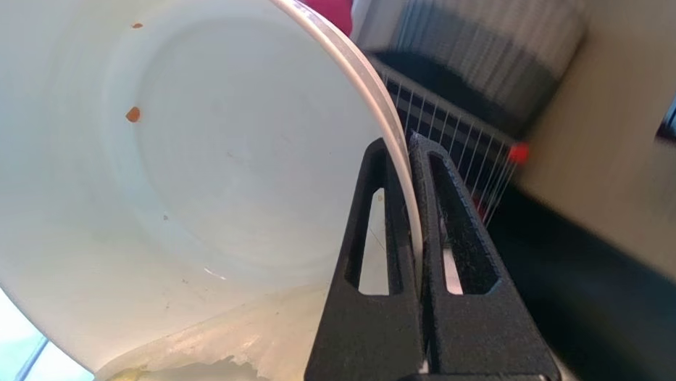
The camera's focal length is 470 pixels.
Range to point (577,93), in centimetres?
92.3 cm
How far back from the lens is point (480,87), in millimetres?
926 mm
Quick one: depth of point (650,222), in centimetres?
71.5 cm
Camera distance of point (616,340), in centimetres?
72.6 cm
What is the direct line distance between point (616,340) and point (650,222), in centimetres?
19.6 cm
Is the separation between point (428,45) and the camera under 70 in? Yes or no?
Yes
